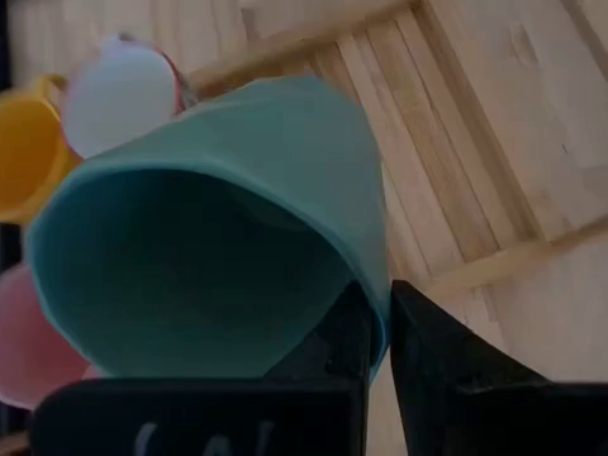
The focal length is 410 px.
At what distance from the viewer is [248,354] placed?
133 mm

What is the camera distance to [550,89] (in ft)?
1.003

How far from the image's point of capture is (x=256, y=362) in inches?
5.09

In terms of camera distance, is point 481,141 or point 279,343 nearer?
point 279,343

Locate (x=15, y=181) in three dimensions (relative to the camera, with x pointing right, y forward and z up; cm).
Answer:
(-20.9, 32.1, 3.4)

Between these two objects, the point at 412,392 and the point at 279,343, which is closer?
the point at 412,392

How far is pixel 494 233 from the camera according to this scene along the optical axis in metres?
0.293

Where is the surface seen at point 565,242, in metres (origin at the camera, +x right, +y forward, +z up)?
(0.160, 0.235, -0.009)

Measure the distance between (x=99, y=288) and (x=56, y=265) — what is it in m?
0.018

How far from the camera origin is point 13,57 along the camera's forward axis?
0.453 meters

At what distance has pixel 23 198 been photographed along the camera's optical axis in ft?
1.043

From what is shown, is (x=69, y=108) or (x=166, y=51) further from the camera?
(x=166, y=51)

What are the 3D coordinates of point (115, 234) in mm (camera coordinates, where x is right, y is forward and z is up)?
(-55, 127, -2)

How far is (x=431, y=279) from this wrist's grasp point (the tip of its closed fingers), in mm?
195

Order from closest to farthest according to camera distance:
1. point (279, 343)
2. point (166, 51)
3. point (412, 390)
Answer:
point (412, 390)
point (279, 343)
point (166, 51)

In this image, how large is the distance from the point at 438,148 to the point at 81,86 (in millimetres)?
254

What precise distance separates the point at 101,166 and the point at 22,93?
0.904 feet

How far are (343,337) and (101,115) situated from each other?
10.07 inches

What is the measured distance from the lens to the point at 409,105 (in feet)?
1.085

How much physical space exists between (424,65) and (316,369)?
12.99 inches

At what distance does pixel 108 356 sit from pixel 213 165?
70 millimetres

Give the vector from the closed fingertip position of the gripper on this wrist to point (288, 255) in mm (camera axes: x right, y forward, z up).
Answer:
(-28, 65, 9)

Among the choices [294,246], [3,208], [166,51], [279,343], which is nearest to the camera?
[279,343]

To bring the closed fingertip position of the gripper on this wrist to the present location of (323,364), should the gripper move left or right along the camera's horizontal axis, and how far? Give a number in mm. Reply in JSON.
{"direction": "left", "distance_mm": 19}

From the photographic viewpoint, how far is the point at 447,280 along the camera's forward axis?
0.926 feet

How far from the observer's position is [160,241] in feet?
0.475

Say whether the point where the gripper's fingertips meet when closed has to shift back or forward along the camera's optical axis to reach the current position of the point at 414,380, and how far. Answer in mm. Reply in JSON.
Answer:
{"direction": "back", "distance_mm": 31}
